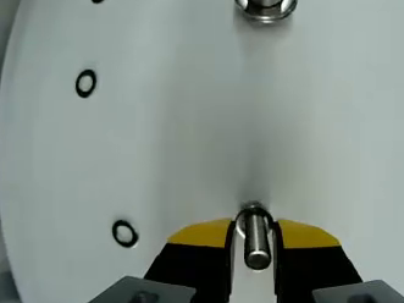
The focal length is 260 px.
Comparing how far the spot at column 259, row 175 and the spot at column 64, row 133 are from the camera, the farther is the spot at column 64, row 133.
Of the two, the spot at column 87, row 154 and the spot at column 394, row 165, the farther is the spot at column 87, row 154.
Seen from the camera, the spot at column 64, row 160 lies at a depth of 16.2 centimetres.
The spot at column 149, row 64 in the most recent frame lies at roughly 14.9 centimetres from the camera.
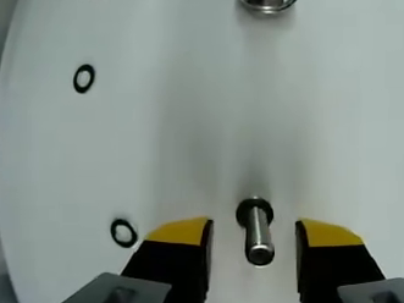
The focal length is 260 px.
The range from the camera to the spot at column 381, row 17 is 11.7 centimetres.
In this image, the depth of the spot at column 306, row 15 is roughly 12.6 centimetres.
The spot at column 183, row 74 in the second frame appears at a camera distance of 14.0 centimetres.
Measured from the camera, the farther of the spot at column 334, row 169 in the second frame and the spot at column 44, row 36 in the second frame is the spot at column 44, row 36 in the second frame.
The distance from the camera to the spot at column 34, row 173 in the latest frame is 16.3 centimetres.
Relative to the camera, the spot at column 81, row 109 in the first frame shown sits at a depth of 15.9 centimetres.
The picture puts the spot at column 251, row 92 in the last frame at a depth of 13.3 centimetres.
